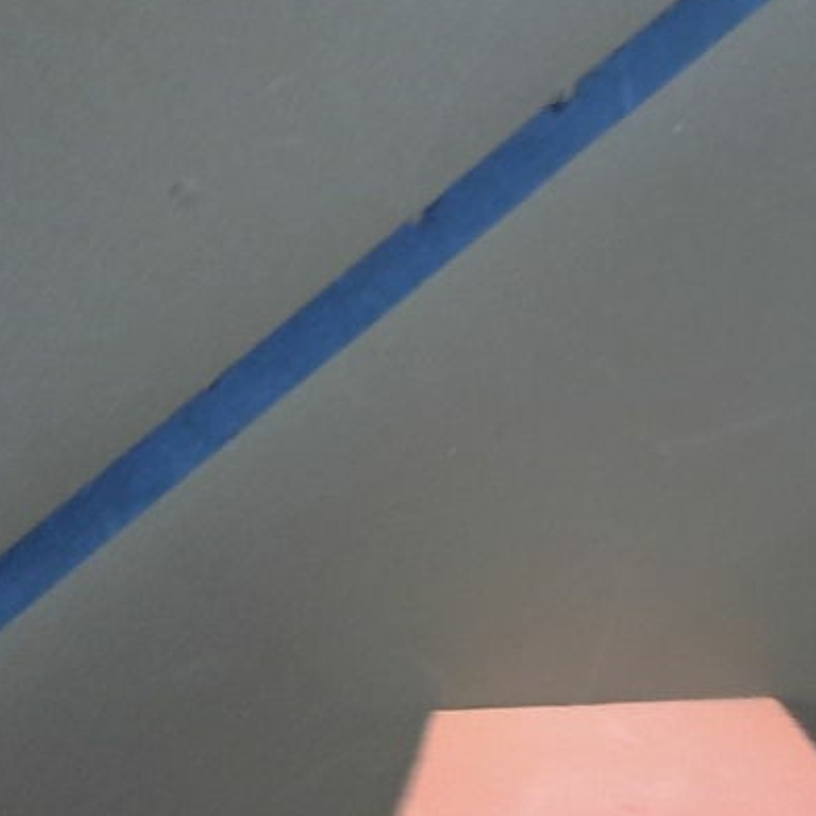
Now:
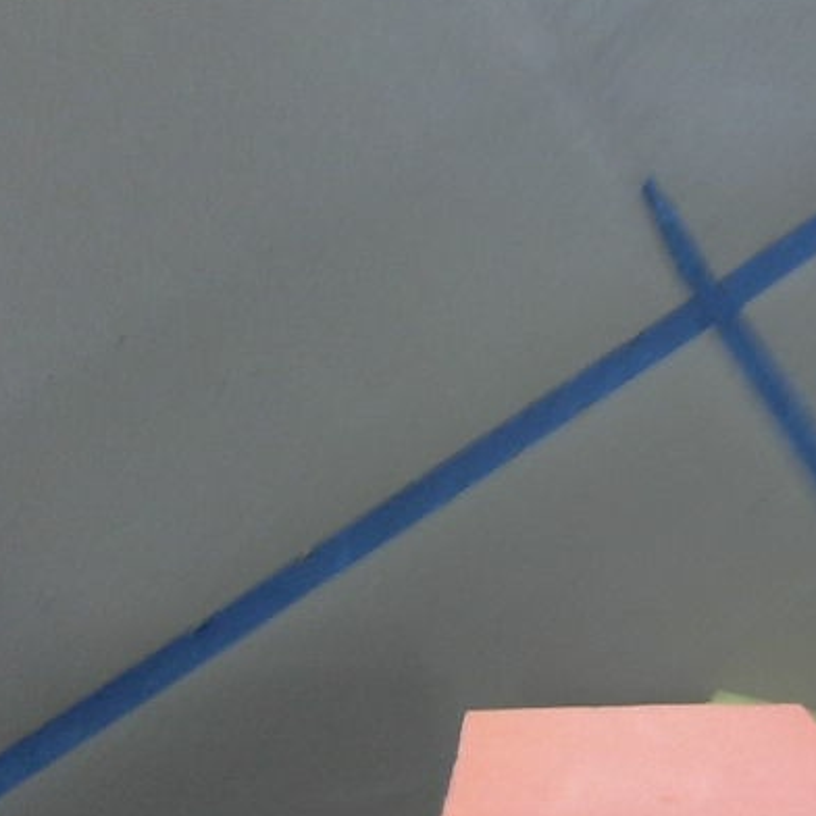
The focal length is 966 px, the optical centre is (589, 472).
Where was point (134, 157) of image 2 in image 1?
out of view
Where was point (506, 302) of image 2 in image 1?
out of view
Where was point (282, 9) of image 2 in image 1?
out of view
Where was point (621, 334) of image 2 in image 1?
out of view
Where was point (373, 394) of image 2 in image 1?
out of view
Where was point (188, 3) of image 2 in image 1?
out of view
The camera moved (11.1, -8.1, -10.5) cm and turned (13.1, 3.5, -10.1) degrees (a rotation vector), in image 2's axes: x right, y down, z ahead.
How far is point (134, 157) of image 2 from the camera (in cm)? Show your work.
Match in image 1: out of view, so can't triangulate
Estimated depth ≈ 28.3 cm
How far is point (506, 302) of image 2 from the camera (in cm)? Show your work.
Match in image 1: out of view, so can't triangulate
Estimated depth ≈ 29.3 cm
